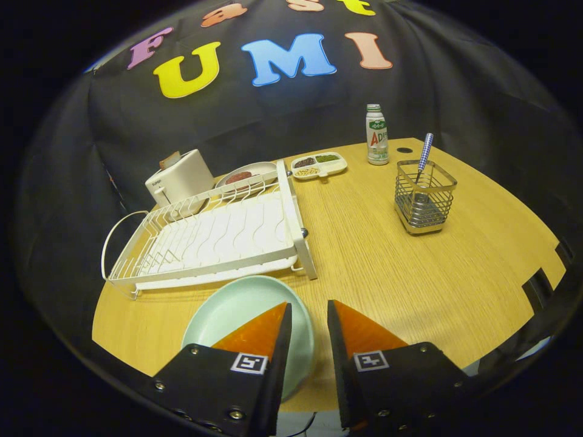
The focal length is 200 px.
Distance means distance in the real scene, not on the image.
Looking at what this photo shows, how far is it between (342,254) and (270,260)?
105mm

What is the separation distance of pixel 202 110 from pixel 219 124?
0.110m

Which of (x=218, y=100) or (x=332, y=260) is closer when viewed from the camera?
(x=332, y=260)

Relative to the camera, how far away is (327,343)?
6.53 inches

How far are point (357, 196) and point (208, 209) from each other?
0.388m

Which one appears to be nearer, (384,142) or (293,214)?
(293,214)

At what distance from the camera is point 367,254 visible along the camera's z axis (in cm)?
25.8

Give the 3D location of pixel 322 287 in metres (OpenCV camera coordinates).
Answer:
(0.038, 0.100, 0.233)

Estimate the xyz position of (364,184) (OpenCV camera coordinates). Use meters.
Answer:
(0.165, -0.092, 0.430)

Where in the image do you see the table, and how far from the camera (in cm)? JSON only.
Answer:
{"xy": [402, 267], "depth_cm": 22.0}

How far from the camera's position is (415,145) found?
0.606 m

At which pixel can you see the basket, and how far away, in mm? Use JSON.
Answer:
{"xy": [425, 196], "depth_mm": 237}

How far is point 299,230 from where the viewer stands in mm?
197

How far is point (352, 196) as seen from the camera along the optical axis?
396 mm

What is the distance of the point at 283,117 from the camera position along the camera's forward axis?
711 mm

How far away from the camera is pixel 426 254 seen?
223 mm

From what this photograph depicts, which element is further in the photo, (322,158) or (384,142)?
(322,158)

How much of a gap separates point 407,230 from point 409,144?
0.585m

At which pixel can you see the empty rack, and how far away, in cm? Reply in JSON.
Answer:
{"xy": [219, 233], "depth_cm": 40.5}

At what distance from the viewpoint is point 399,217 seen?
0.302 meters
